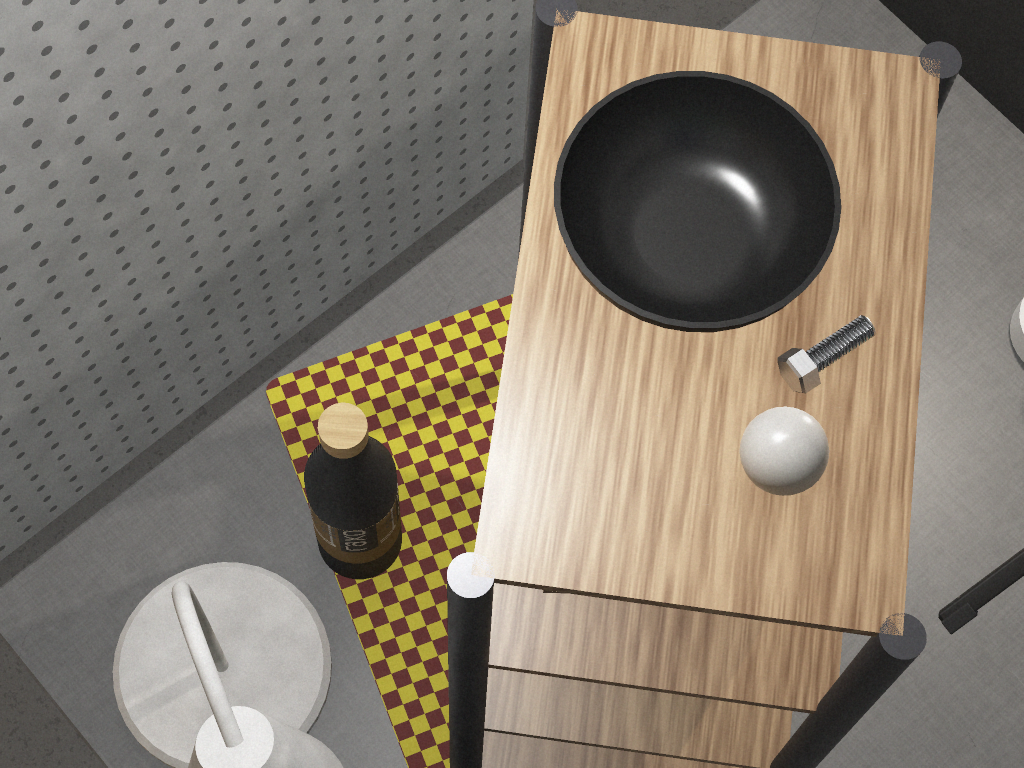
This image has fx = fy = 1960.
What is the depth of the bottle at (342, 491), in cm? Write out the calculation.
Actual size ≈ 5.8 cm
Edges: (307, 495), (397, 486)
Apparent size = √((397 - 307)² + (495 - 486)²) = 90 px
Distance = focal length · actual size / apparent size = 1960 · 5.8 / 90 = 126.3 cm
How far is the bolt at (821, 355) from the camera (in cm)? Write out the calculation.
Actual size ≈ 4.9 cm
Edges: (785, 379), (871, 324)
Apparent size = √((871 - 785)² + (379 - 324)²) = 102 px
Distance = focal length · actual size / apparent size = 1960 · 4.9 / 102 = 94.2 cm
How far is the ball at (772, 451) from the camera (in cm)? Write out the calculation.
Actual size ≈ 3.9 cm
Edges: (739, 451), (828, 451)
Apparent size = 828 - 739 = 89 px
Distance = focal length · actual size / apparent size = 1960 · 3.9 / 89 = 85.9 cm
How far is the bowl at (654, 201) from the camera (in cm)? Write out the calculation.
Actual size ≈ 13.1 cm
Edges: (554, 201), (840, 201)
Apparent size = 840 - 554 = 286 px
Distance = focal length · actual size / apparent size = 1960 · 13.1 / 286 = 89.8 cm
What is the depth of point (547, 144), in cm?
95.3
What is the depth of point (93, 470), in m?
2.28
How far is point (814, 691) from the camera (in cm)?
102.3
